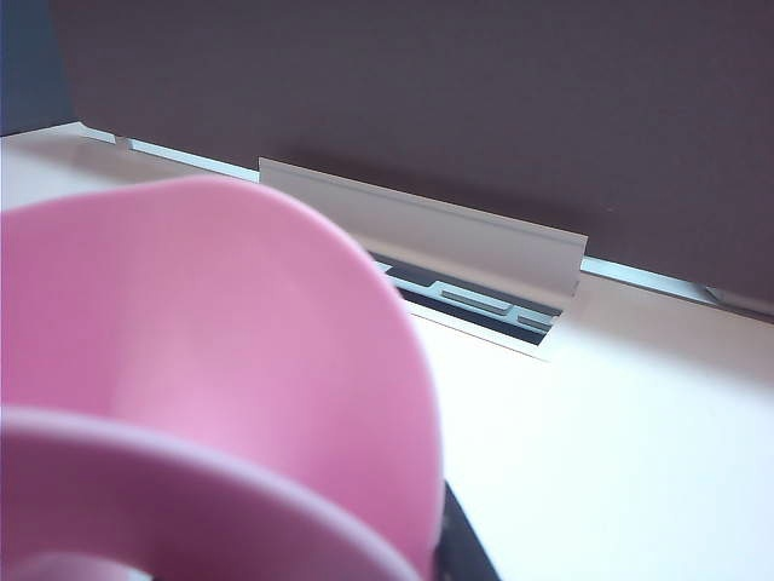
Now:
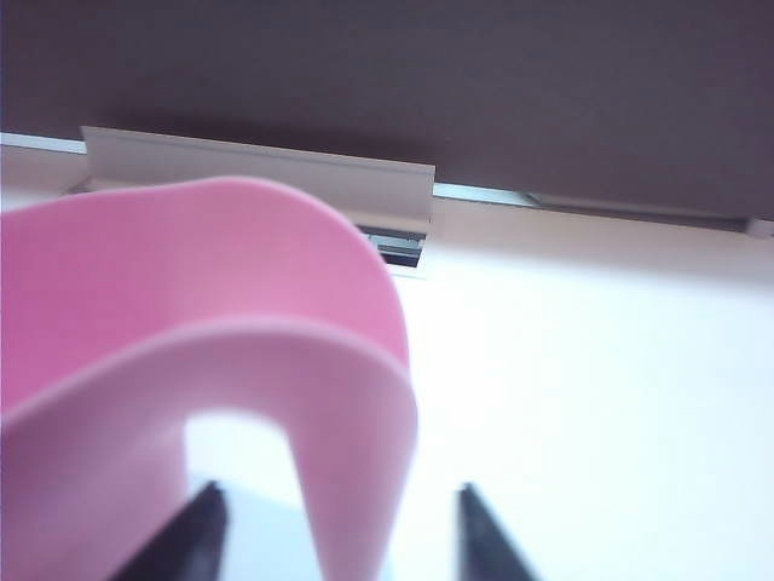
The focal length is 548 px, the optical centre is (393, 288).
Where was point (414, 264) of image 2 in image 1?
[537, 341]
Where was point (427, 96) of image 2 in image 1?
[592, 160]
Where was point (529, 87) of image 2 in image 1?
[719, 161]
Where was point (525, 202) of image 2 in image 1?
[699, 297]
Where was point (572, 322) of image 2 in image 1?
[727, 456]
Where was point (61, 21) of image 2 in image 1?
[261, 63]
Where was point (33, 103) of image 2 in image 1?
[230, 134]
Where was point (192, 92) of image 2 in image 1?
[358, 137]
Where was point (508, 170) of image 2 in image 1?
[681, 255]
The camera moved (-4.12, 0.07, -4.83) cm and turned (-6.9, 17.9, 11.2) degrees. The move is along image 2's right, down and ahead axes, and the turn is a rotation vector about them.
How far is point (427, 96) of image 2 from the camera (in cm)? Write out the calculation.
Match in image 1: (592, 160)
Lens distortion: small
Without the rotation = (592, 160) rotated by (6.9, -17.9, -11.2) degrees = (383, 77)
Parallax in x = 383 - 427 = -44 px
Pixels from centre = 383 - 393 = -10 px
Depth = (focal length · move right - pixels from centre · move ahead) / parallax = (548 · (-4.12) - (-10) · (-4.83)) / (-44) = (-2257.76 - 48.3) / (-44) = -2306.06 / (-44) = 52.4 cm
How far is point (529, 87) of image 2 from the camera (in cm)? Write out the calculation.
Match in image 1: (719, 161)
Lens distortion: small
Without the rotation = (719, 161) rotated by (6.9, -17.9, -11.2) degrees = (493, 67)
Parallax in x = 493 - 529 = -36 px
Pixels from centre = 493 - 393 = 100 px
Depth = (focal length · move right - pixels from centre · move ahead) / parallax = (548 · (-4.12) - 100 · (-4.83)) / (-36) = (-2257.76 - (-483)) / (-36) = -1774.76 / (-36) = 49.3 cm
